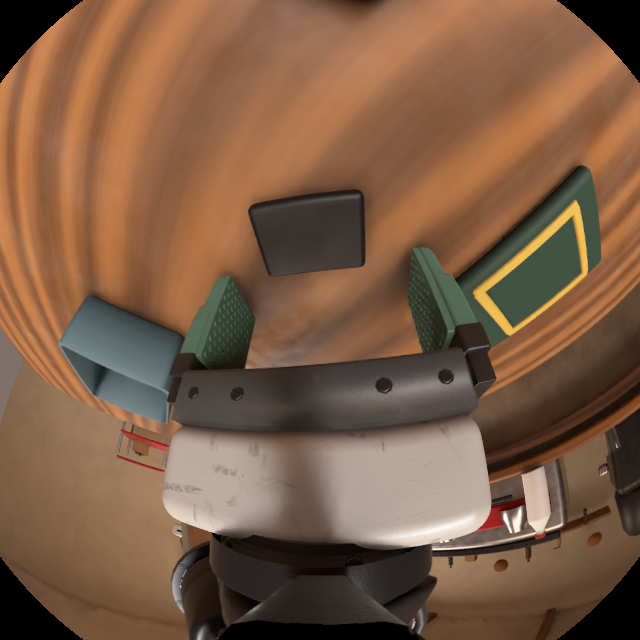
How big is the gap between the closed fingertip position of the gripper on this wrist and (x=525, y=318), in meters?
0.163

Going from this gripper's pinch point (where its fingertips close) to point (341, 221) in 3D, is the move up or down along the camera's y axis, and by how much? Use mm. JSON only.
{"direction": "up", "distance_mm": 24}

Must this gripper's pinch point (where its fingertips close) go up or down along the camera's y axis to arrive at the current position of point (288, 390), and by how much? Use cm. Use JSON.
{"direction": "down", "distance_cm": 3.8}

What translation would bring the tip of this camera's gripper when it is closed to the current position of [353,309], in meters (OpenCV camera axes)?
(0.019, 0.012, 0.020)

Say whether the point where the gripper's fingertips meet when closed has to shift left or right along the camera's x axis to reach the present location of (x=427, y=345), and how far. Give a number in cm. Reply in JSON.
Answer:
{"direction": "right", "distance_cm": 4.7}

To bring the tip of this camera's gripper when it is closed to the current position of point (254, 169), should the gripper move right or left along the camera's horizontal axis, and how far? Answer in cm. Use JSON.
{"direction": "left", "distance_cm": 2.9}

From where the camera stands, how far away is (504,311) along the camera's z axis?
0.444ft

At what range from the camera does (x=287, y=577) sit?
0.027 metres

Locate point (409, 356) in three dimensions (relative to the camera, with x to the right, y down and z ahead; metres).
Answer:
(0.026, 0.010, 0.065)

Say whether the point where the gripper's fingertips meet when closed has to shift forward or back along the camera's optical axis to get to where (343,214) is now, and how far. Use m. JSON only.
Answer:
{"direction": "back", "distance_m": 0.037}

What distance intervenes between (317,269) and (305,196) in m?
0.037

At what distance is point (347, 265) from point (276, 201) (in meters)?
0.046

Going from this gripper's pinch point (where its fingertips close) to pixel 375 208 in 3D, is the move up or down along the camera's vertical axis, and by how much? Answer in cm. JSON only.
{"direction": "up", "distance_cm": 3.2}

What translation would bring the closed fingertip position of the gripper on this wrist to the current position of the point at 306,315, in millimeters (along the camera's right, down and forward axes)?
(-10, 15, 24)

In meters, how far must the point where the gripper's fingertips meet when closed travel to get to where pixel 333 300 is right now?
0.016

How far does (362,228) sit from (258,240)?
0.154 ft

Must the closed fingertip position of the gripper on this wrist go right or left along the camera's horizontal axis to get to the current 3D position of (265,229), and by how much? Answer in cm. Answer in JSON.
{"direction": "left", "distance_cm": 2.6}

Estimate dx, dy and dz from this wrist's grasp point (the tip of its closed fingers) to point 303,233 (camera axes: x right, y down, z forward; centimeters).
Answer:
(-0.9, -2.0, -3.0)

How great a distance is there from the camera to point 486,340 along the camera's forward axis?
67mm

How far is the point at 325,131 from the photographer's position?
2.84 inches
